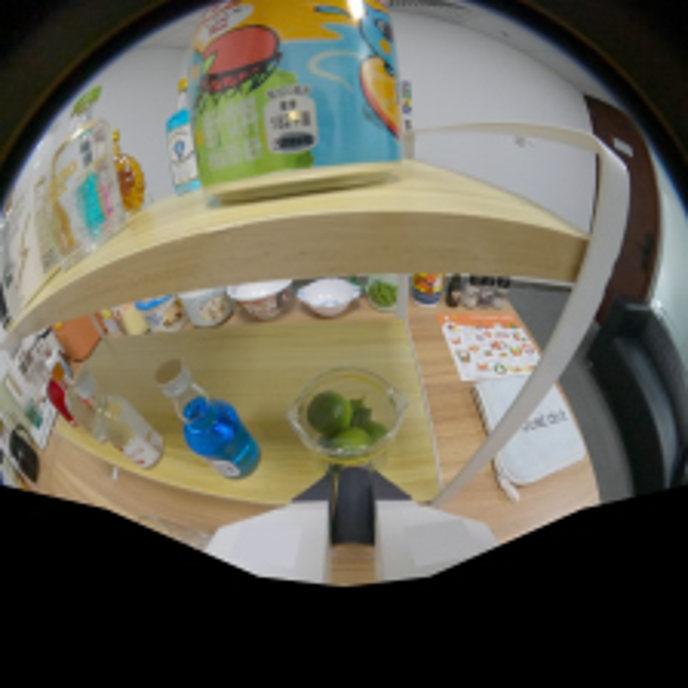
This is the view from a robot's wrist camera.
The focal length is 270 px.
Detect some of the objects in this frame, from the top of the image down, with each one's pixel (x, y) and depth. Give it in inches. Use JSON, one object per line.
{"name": "wooden shelf", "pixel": [422, 216], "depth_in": 1.4}
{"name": "colorful snack can", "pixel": [425, 287], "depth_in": 20.9}
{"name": "clear glass bottle", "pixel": [502, 287], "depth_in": 20.7}
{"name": "white bowl", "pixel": [324, 296], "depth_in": 22.6}
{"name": "white bowl", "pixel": [259, 299], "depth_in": 19.2}
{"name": "orange sticker sheet", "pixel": [483, 345], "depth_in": 18.8}
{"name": "wooden shelf", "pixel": [262, 367], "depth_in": 9.8}
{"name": "clear glass bottle", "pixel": [216, 431], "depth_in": 5.3}

